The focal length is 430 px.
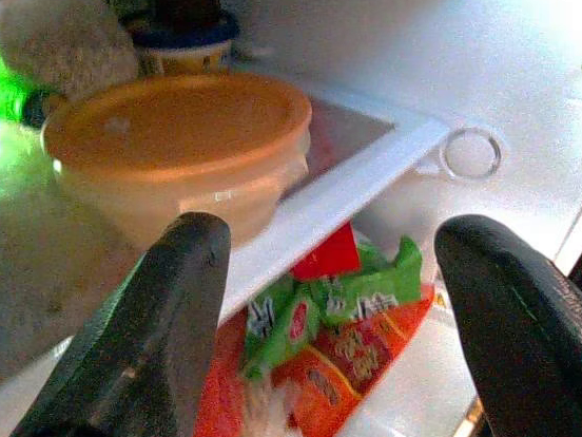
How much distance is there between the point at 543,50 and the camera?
28.6 centimetres

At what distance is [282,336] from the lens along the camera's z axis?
0.350 meters

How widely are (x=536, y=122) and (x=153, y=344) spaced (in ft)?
1.085

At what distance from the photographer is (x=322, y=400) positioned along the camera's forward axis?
1.282 feet

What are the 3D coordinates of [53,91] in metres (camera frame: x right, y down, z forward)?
(-0.163, -0.087, 0.299)

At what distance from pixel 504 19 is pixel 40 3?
1.060 ft

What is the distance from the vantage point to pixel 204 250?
0.272ft

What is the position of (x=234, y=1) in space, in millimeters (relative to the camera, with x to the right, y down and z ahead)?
(-56, -214, 422)

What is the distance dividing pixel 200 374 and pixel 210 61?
36.0 centimetres

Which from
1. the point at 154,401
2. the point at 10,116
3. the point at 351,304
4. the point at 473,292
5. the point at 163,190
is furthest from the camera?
the point at 351,304

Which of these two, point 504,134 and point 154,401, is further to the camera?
point 504,134

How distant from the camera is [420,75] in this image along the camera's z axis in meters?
0.344

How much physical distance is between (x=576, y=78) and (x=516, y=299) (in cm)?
28.6

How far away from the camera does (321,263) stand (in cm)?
32.9

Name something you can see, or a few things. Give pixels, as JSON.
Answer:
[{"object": "orange-lidded tub", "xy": [175, 149]}]

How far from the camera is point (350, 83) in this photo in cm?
38.7

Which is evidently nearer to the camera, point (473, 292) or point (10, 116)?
point (473, 292)

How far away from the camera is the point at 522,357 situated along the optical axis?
0.067 meters
